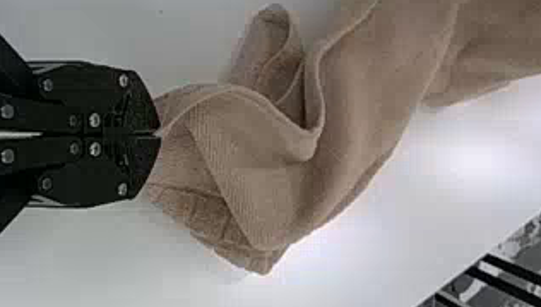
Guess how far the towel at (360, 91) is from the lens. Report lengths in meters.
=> 0.303 m
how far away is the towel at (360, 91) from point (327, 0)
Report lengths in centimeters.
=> 9.4 cm
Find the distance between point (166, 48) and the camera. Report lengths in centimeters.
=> 26.2 cm
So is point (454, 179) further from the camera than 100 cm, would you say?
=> No
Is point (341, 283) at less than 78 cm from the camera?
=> Yes
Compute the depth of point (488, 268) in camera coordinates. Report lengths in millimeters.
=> 2532 mm
